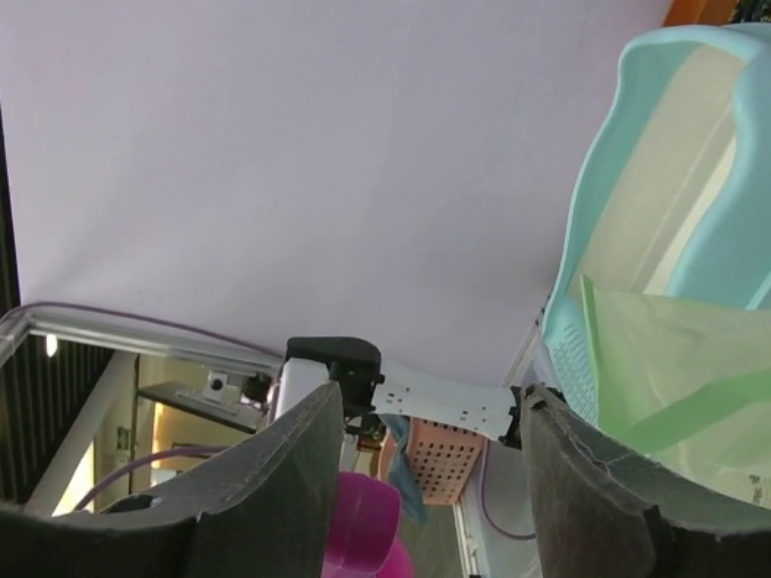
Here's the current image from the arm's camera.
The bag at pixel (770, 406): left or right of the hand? right
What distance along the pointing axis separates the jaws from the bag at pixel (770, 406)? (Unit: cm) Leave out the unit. 6.0
